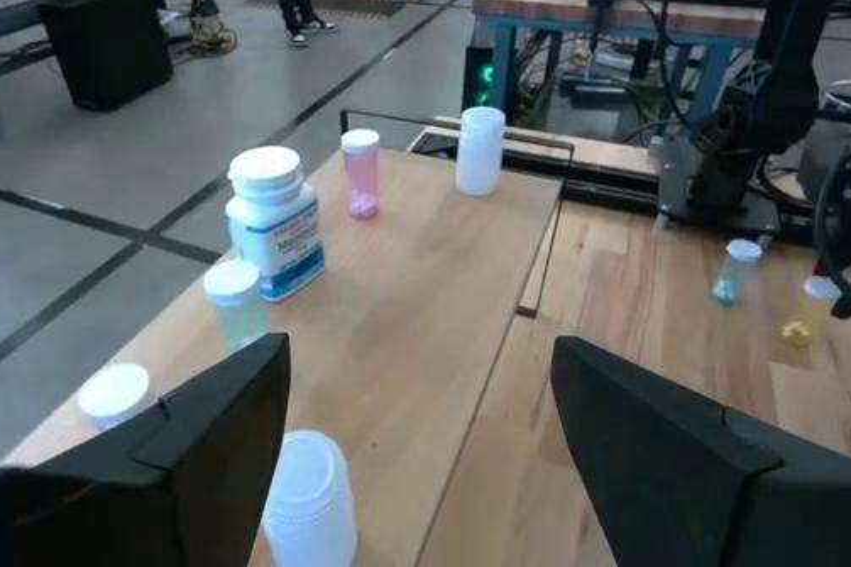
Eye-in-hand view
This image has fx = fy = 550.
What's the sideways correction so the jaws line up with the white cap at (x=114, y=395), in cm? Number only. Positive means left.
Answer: +11.3
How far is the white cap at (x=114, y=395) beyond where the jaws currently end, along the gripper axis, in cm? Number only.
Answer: 8.2
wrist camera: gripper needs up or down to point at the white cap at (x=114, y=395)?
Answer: down
